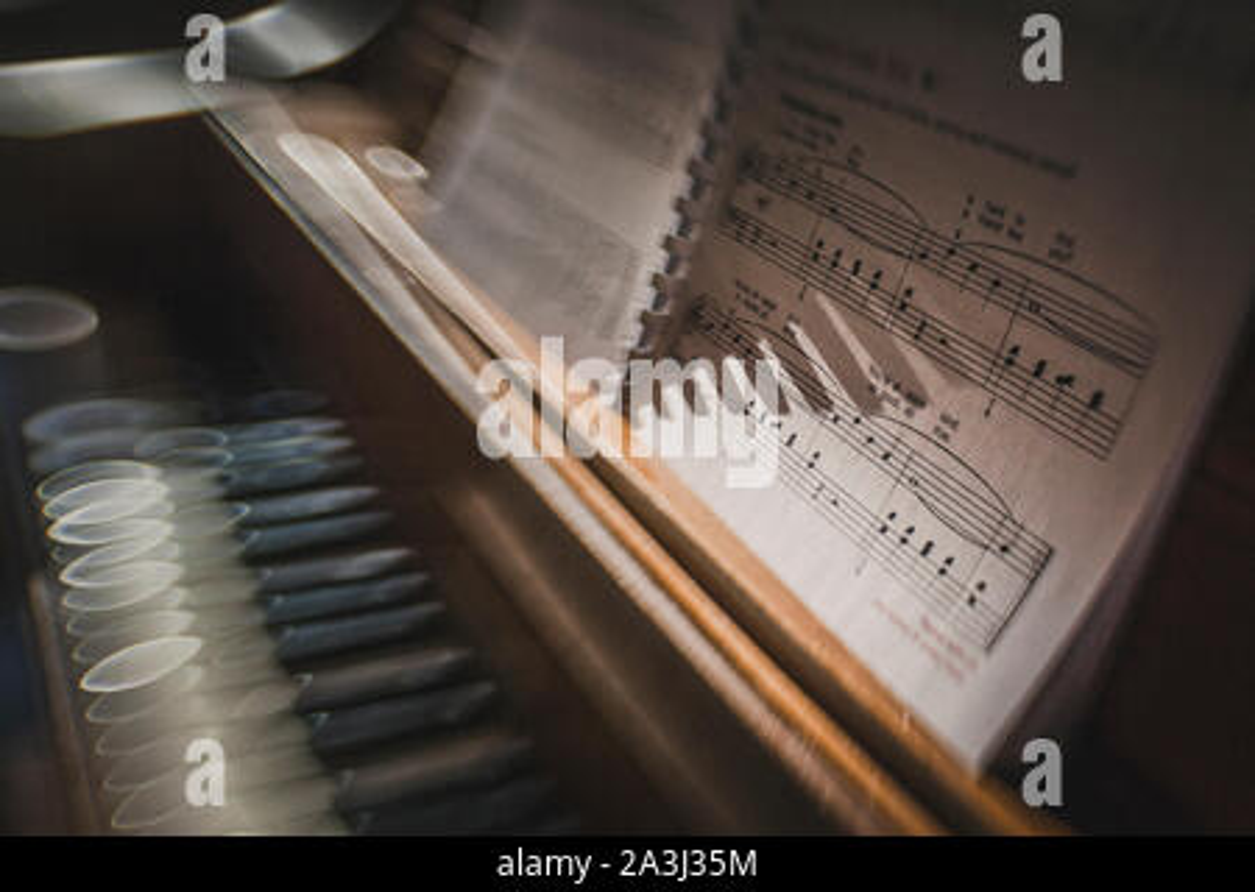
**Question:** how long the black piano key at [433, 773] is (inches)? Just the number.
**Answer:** 3.3

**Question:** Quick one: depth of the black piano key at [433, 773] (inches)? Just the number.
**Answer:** 21.8

